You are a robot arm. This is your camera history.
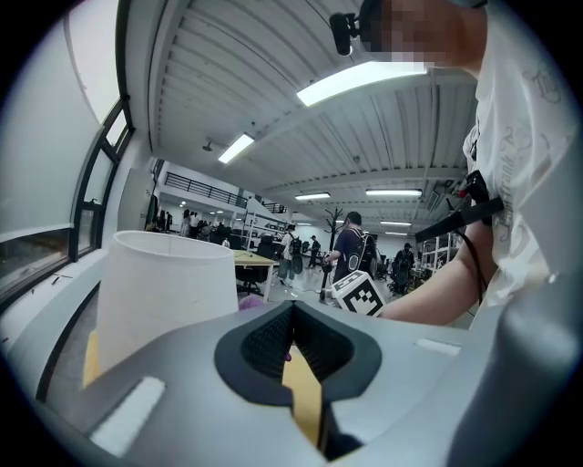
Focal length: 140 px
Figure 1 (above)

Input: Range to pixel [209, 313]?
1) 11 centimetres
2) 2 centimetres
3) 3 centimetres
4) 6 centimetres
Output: 1
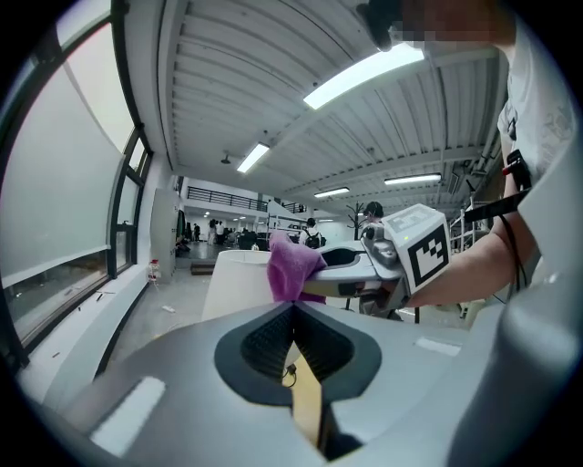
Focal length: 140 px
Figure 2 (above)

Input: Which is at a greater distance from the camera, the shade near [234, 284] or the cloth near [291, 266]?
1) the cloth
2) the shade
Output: 2
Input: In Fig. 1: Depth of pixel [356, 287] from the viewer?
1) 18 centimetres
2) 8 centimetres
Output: 1
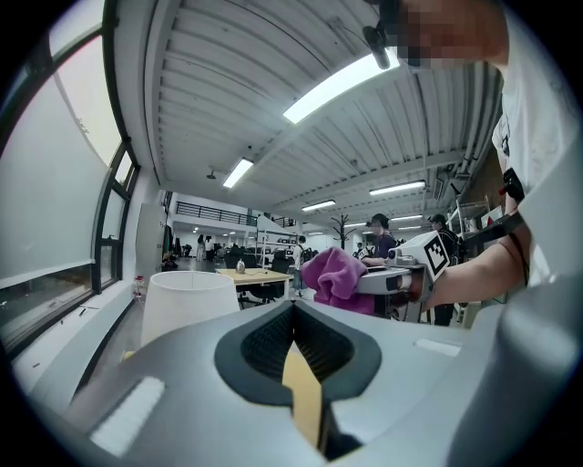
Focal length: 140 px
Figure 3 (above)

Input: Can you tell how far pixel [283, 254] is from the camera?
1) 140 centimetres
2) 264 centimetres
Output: 2
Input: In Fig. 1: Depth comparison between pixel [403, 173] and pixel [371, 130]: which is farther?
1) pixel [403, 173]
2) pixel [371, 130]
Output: 1
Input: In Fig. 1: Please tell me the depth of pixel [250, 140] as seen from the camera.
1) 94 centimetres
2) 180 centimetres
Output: 2
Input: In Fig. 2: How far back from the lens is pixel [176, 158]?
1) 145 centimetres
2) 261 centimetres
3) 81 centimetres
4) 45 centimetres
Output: 2
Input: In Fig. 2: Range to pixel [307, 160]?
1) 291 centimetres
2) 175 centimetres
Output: 1
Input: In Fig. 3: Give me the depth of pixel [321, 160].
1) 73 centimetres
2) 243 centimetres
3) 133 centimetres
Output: 2
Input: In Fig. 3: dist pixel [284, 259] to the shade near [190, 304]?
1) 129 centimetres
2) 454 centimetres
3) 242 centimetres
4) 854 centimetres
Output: 3
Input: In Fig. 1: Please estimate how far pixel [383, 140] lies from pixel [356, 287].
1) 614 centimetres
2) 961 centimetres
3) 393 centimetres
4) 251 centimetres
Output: 4
